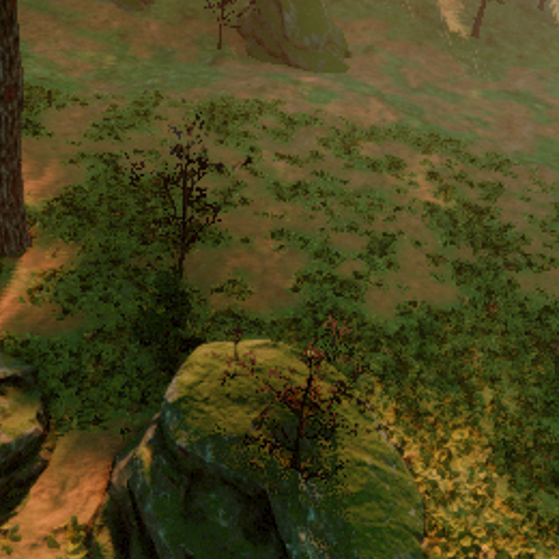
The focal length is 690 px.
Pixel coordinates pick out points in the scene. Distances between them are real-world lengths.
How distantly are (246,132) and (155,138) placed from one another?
4.58 m

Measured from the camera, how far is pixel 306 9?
45.7 m

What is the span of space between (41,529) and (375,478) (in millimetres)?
7732

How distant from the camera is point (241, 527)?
1614 centimetres

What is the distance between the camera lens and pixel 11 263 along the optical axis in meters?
24.9

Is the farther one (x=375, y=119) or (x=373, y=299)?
(x=375, y=119)

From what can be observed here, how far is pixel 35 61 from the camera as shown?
131 ft

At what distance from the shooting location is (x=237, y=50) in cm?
4598

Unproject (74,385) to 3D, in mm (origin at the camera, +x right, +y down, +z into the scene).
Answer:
(-5578, 2781, 20717)

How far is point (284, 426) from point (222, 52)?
112ft

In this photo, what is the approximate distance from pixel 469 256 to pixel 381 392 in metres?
9.48

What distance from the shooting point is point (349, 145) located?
3566cm

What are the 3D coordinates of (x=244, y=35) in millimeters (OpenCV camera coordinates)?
(-2371, -17164, 46686)

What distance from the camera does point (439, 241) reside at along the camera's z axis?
2897cm

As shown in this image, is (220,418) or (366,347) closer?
(220,418)

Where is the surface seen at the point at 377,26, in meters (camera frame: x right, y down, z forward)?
(7.68, -19.78, 50.87)

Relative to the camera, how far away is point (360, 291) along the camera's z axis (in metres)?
25.6

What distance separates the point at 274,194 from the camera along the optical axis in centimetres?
3042

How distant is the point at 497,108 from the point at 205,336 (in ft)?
99.9

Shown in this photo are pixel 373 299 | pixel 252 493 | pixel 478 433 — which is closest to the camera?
pixel 252 493

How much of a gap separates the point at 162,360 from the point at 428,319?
9.64 metres

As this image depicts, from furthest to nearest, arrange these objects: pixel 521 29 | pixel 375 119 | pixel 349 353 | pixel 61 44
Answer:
pixel 521 29 → pixel 61 44 → pixel 375 119 → pixel 349 353

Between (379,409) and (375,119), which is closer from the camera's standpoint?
(379,409)
